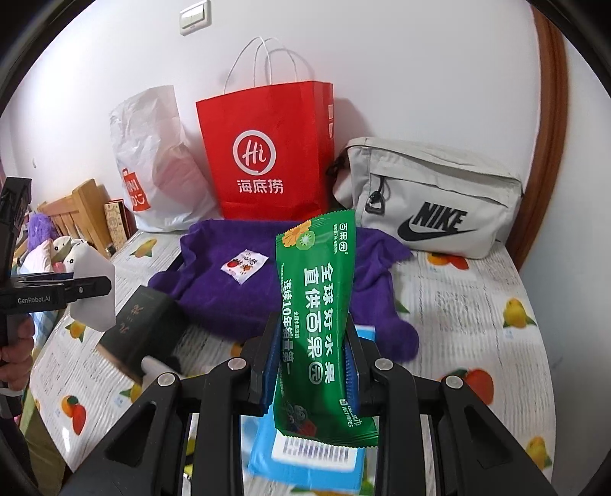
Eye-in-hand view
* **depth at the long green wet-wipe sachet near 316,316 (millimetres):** 98
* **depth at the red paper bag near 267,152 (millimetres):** 367
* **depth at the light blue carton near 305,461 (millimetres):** 128
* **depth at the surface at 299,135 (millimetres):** 337
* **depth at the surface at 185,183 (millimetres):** 422
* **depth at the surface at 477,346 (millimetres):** 241
